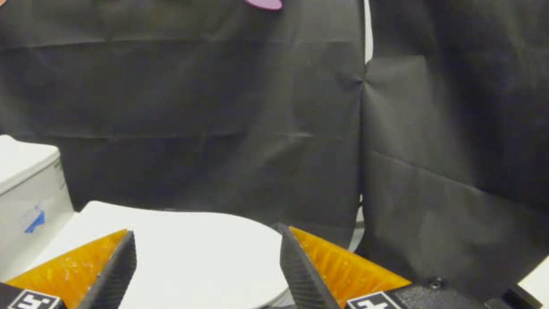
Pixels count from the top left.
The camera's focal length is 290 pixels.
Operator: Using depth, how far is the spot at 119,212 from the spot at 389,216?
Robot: 35.3 inches
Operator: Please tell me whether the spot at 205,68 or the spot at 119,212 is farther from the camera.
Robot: The spot at 205,68
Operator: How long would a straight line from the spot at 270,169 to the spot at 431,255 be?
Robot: 29.8 inches
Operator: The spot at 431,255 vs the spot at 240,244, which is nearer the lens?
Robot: The spot at 240,244
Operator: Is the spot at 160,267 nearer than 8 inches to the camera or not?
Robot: No
